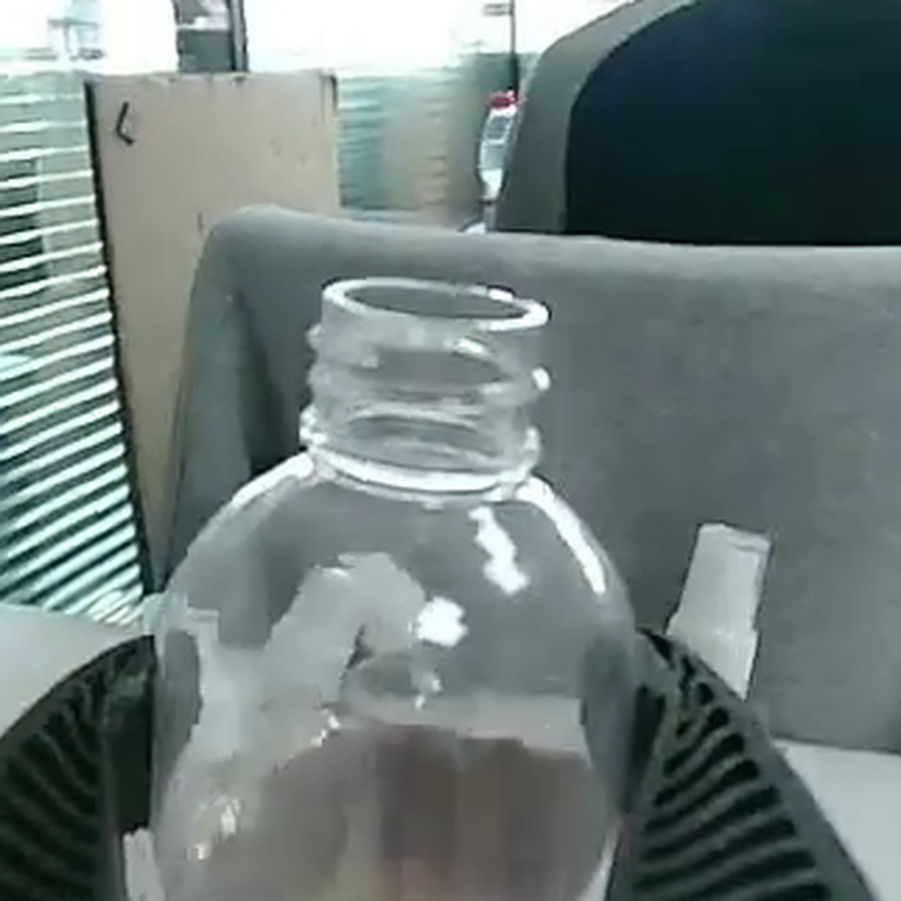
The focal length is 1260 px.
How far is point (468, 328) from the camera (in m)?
0.119
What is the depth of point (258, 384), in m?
0.591
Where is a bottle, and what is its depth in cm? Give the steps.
Location: (395, 633)
Endpoints: (159, 720), (625, 741)
Span in the image = sqrt((625 - 159)**2 + (741 - 720)**2) = 466 px
True span ~ 4.6 cm
Distance = focal length * true span / span in the image = 1260 * 4.6 / 466 = 12.4 cm
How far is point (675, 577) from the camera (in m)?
0.501
